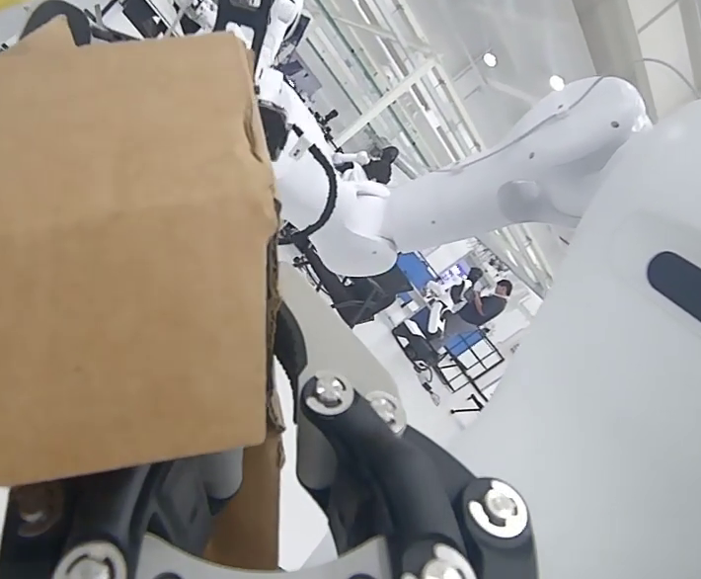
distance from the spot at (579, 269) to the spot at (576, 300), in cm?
I'd say 2.3 centimeters.
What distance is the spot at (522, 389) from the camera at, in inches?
I'd estimate 14.5 inches.
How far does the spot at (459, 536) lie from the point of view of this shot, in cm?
Close to 7.2 centimeters.
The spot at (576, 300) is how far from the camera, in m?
Its depth is about 0.348 meters.
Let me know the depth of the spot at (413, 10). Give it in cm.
I'd estimate 575.7 centimeters.
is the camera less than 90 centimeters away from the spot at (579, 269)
Yes.
